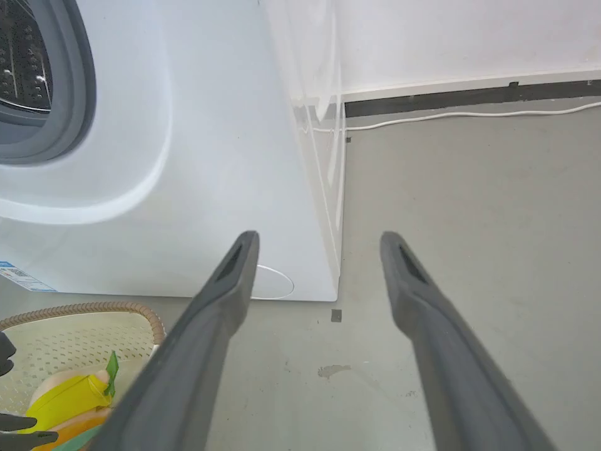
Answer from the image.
Looking through the camera, the point at [295, 212] is about 33 cm away.
Looking through the camera, the point at [509, 293] is about 46 cm away.
Looking through the camera, the point at [553, 113] is about 66 cm away.
Looking through the camera, the point at [400, 344] is about 45 cm away.
Looking through the camera, the point at [304, 215] is about 33 cm away.
